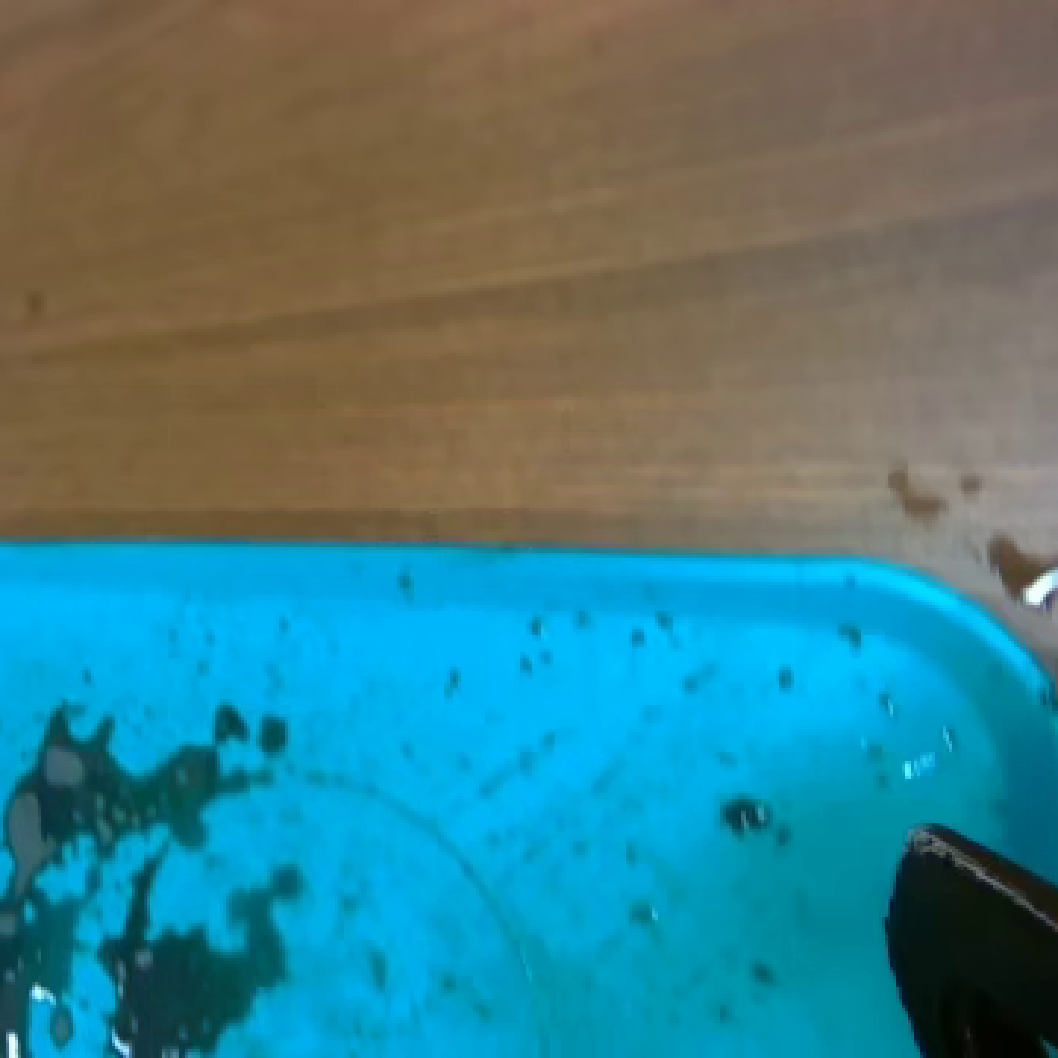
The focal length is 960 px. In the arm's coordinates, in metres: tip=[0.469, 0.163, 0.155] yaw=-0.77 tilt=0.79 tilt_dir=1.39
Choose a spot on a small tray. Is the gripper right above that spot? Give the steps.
Small tray: at (401, 797)
Spot straight below the gripper: (745, 788)
Gap right in the picture ≈ -0.097 m
Gap up in the picture ≈ -0.006 m
Picture right, in the arm's axes = (cos(yaw), sin(yaw)) = (cos(-0.77), sin(-0.77)) = (0.718, -0.696)
Picture up, in the arm's axes = (-sin(yaw), cos(yaw)) = (0.696, 0.718)
Move = gap right · picture right + gap up · picture up = -0.097 · (0.718, -0.696) + (-0.006) · (0.696, 0.718) = (-0.074, 0.063) m
Target = tip + move = (0.469, 0.163) + (-0.074, 0.063) = (0.395, 0.226) m
Length of the move = √((-0.074)² + 0.063²) = 0.097 m
Lined up (within 0.02 m)? 0.097 ≥ 0.02, so no
